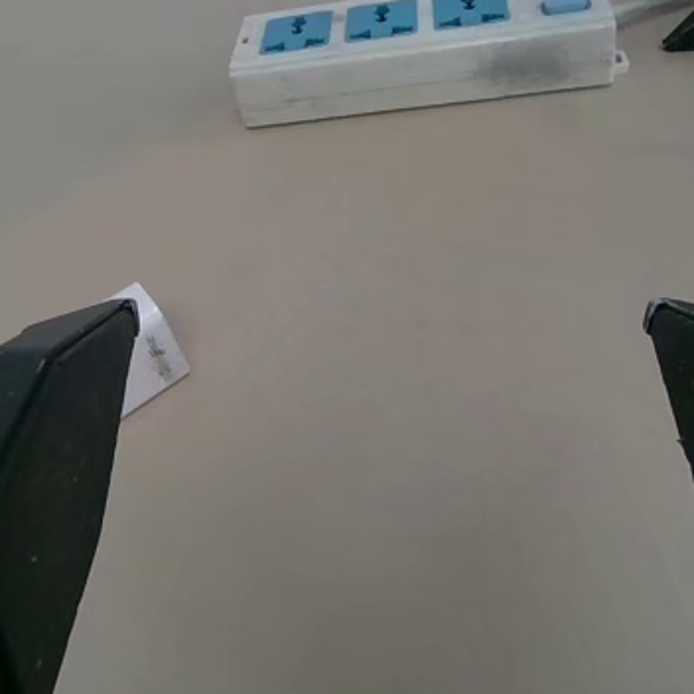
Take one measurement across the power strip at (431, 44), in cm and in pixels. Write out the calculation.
True size ≈ 16.7 cm
Endpoints: (232, 68), (616, 23)
Apparent size = sqrt((616 - 232)^2 + (68 - 23)^2) = 387 px
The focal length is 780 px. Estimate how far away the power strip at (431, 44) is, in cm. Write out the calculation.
Distance = focal length * true size / apparent size = 780 * 16.7 / 387 = 33.7 cm
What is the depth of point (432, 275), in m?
0.285
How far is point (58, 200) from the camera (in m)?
0.356
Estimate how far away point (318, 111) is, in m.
0.358
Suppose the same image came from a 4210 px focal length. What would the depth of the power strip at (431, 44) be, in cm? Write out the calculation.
Distance = focal length * true size / apparent size = 4210 * 16.7 / 387 = 181.7 cm
